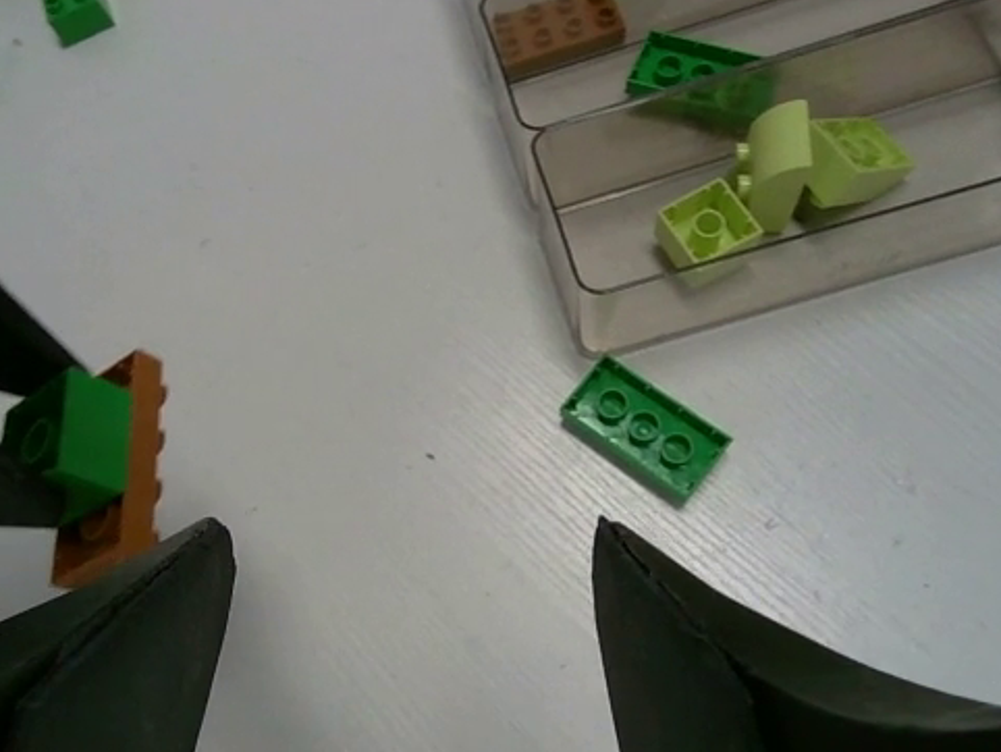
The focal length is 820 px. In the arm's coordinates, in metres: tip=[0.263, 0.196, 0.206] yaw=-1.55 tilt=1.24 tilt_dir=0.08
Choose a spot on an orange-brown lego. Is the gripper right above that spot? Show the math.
Orange-brown lego: pixel (576, 23)
Spot straight below the gripper: (503, 655)
Gap right in the image ≈ 0.043 m
Gap up in the image ≈ 0.300 m
Image right, in the arm's axes = (cos(yaw), sin(yaw)) = (cos(-1.55), sin(-1.55)) = (0.021, -1.000)
Image up, in the arm's axes = (-sin(yaw), cos(yaw)) = (1.000, 0.021)
Move = gap right × image right + gap up × image up = 0.043 × (0.021, -1.000) + 0.300 × (1.000, 0.021) = (0.301, -0.037) m
Target = tip + move = (0.263, 0.196) + (0.301, -0.037) = (0.564, 0.159) m
Length of the move = √(0.301² + (-0.037)²) = 0.303 m
Lined up (within 0.02 m)? 0.303 ≥ 0.02, so no
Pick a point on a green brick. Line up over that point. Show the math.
Green brick: pixel (67, 428)
Spot straight below the gripper: (503, 655)
Gap right in the image ≈ -0.094 m
Gap up in the image ≈ 0.038 m
Image right, in the arm's axes = (cos(yaw), sin(yaw)) = (cos(-1.55), sin(-1.55)) = (0.021, -1.000)
Image up, in the arm's axes = (-sin(yaw), cos(yaw)) = (1.000, 0.021)
Move = gap right × image right + gap up × image up = -0.094 × (0.021, -1.000) + 0.038 × (1.000, 0.021) = (0.036, 0.095) m
Target = tip + move = (0.263, 0.196) + (0.036, 0.095) = (0.299, 0.291) m
Length of the move = √(0.036² + 0.095²) = 0.102 m
Lined up before moving (within 0.02 m)? 0.102 ≥ 0.02, so no
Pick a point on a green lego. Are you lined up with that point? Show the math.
Green lego: pixel (617, 412)
Spot straight below the gripper: (503, 655)
Gap right in the image ≈ 0.051 m
Gap up in the image ≈ 0.098 m
Image right, in the arm's axes = (cos(yaw), sin(yaw)) = (cos(-1.55), sin(-1.55)) = (0.021, -1.000)
Image up, in the arm's axes = (-sin(yaw), cos(yaw)) = (1.000, 0.021)
Move = gap right × image right + gap up × image up = 0.051 × (0.021, -1.000) + 0.098 × (1.000, 0.021) = (0.099, -0.049) m
Target = tip + move = (0.263, 0.196) + (0.099, -0.049) = (0.362, 0.147) m
Length of the move = √(0.099² + (-0.049)²) = 0.110 m
Lined up (within 0.02 m)? 0.110 ≥ 0.02, so no
